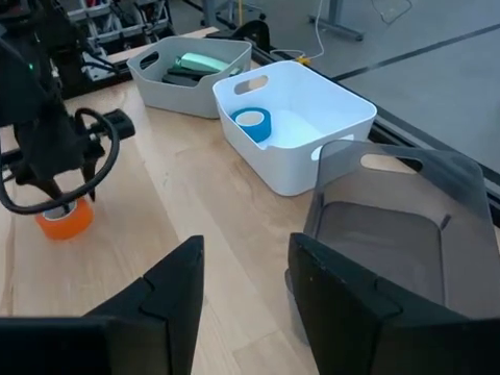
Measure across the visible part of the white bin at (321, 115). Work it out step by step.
True size ≈ 15.6 cm
Edge pixels: (242, 155), (326, 79)
Size in the image = sqrt((326 - 242)^2 + (155 - 79)^2) = 113 px
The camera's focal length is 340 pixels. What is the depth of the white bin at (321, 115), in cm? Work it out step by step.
Distance = focal length * true size / size in the image = 340 * 15.6 / 113 = 46.9 cm
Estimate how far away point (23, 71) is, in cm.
25.2
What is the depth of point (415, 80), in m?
2.331
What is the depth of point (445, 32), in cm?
282.1
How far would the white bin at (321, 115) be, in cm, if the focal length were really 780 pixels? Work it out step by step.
Distance = focal length * true size / size in the image = 780 * 15.6 / 113 = 107.7 cm
